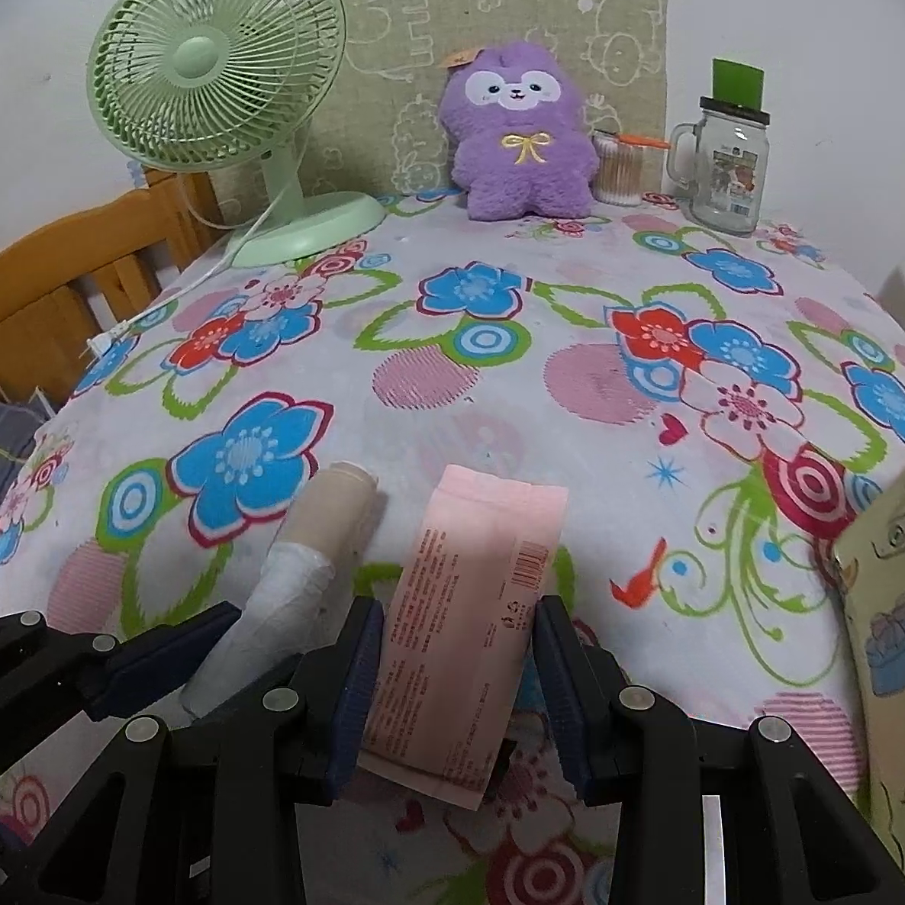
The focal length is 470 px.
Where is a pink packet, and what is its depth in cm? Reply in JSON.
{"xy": [458, 617], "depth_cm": 11.9}
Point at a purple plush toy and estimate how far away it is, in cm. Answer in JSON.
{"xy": [513, 114], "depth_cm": 32.4}
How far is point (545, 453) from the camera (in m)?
0.193
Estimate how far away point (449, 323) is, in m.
0.265
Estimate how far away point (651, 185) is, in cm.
43.7
